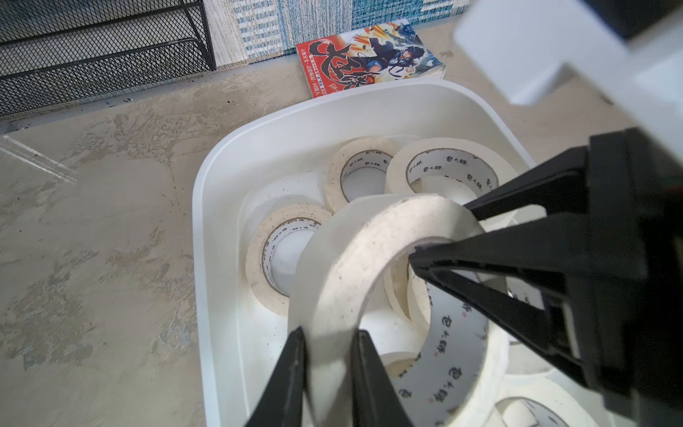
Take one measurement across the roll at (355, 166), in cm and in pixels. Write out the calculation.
Real span ≈ 10.1 cm
Endpoints: (324, 192), (387, 140)
Apparent span = √((387 - 324)² + (192 - 140)²) = 82 px
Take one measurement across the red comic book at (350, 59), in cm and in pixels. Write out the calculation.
Real span ≈ 19.8 cm
Endpoints: (303, 66), (426, 48)
Apparent span = √((426 - 303)² + (66 - 48)²) = 124 px
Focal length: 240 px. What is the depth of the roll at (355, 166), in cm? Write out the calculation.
Depth = focal length · real span / apparent span = 240 · 10.1 / 82 = 29.6 cm
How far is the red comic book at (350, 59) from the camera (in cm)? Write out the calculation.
Depth = focal length · real span / apparent span = 240 · 19.8 / 124 = 38.3 cm
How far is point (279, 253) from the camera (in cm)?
28.8
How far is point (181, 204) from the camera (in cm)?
31.7
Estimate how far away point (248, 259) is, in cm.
25.2
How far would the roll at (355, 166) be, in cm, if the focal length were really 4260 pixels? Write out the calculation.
Depth = focal length · real span / apparent span = 4260 · 10.1 / 82 = 524.7 cm
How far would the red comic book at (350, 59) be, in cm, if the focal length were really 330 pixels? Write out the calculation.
Depth = focal length · real span / apparent span = 330 · 19.8 / 124 = 52.7 cm
